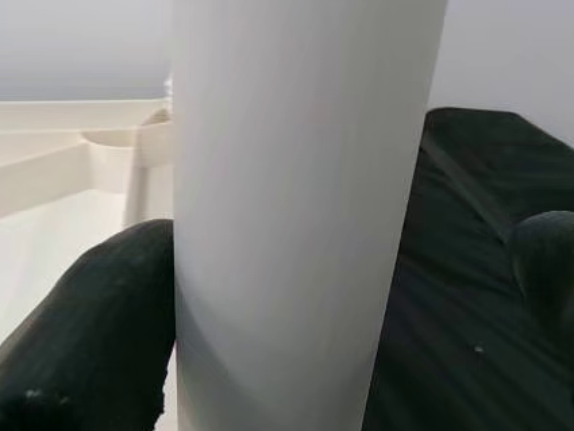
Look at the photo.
Operator: dist the spot at (320, 270) to the spot at (393, 33)?
1: 3 centimeters
2: 8 centimeters
3: 5 centimeters
4: 2 centimeters
Robot: 1
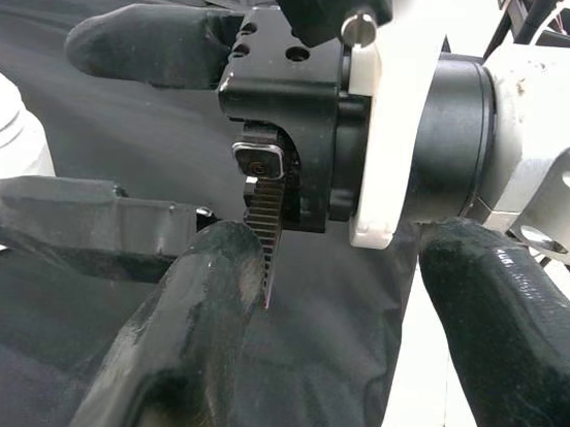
Operator: dist the spot at (404, 101) to the spot at (102, 142)?
1: 15 centimeters
2: 8 centimeters
3: 28 centimeters
Robot: 3
